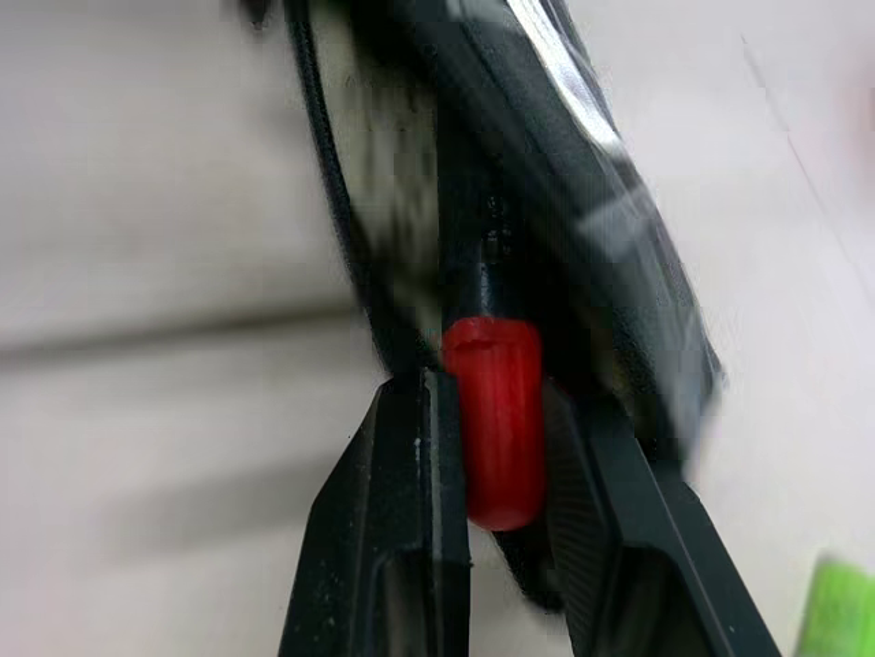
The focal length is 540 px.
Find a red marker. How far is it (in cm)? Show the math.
Location: (492, 438)
Edges: (490, 317), (500, 530)
Size in the image = sqrt((500 - 490)^2 + (530 - 317)^2) = 213 px
Real size ≈ 3.3 cm
Distance from the camera = focal length * real size / size in the image = 540 * 3.3 / 213 = 8.4 cm
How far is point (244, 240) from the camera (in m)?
0.129
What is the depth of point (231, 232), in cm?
12.8
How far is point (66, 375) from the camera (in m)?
0.106
